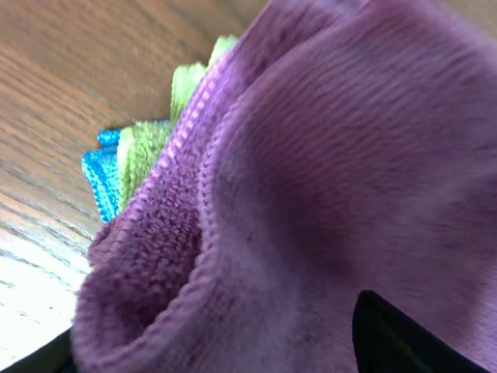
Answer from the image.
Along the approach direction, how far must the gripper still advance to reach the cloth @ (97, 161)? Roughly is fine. Around 7 cm.
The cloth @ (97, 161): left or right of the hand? Left.
